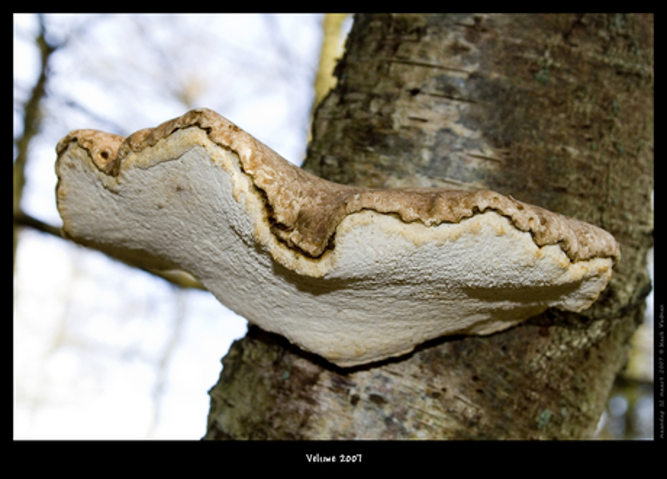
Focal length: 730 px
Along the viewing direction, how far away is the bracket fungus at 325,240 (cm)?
About 22.7 cm.
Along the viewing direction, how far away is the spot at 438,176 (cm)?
About 31.9 cm.
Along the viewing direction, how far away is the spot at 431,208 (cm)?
About 22.3 cm.
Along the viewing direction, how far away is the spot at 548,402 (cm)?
About 32.4 cm.
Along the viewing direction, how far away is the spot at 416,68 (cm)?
About 33.6 cm.
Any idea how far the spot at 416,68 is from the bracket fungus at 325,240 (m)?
About 0.141 m.
